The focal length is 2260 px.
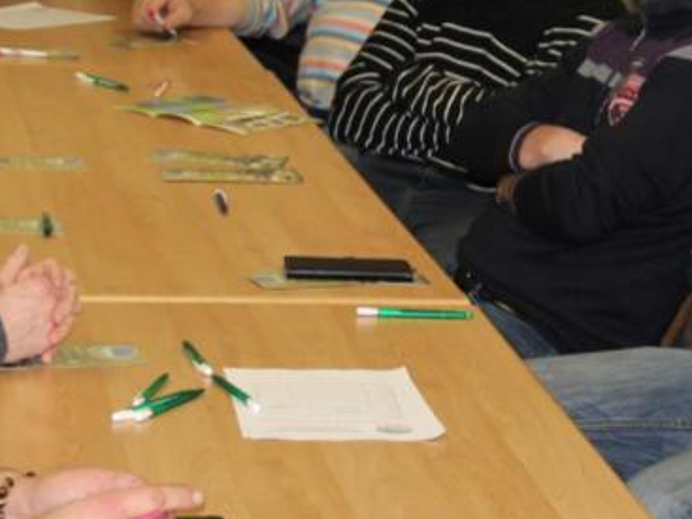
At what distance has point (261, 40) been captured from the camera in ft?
18.2

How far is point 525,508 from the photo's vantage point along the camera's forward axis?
2245mm

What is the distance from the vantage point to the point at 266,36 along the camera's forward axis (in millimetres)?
5505

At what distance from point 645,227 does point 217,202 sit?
694mm

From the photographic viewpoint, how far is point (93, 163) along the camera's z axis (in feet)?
12.2

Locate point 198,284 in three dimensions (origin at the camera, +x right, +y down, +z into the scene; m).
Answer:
(-0.20, 0.03, 3.03)

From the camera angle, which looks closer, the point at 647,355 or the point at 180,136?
the point at 647,355

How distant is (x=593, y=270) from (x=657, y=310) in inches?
4.8

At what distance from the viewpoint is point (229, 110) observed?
13.7 feet

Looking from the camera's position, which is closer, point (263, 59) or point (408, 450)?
point (408, 450)

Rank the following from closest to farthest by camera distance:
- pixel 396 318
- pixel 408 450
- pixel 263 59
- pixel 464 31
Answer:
pixel 408 450, pixel 396 318, pixel 464 31, pixel 263 59

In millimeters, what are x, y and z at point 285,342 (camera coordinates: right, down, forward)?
(-74, 101, 2776)

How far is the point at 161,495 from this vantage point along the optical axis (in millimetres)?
2047

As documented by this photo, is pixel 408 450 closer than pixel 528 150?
Yes

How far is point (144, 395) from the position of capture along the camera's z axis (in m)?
2.52

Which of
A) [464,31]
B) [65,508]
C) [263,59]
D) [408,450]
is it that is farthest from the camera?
[263,59]

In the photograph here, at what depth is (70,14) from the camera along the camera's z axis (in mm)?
5266

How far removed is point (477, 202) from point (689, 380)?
4.06ft

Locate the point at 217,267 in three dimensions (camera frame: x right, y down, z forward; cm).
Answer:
(-18, 1, 312)

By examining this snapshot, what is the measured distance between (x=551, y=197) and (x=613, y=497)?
53.3 inches

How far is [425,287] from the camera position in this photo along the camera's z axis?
306 centimetres

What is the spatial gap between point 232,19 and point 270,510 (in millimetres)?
3088

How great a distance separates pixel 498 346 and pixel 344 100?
1.80m
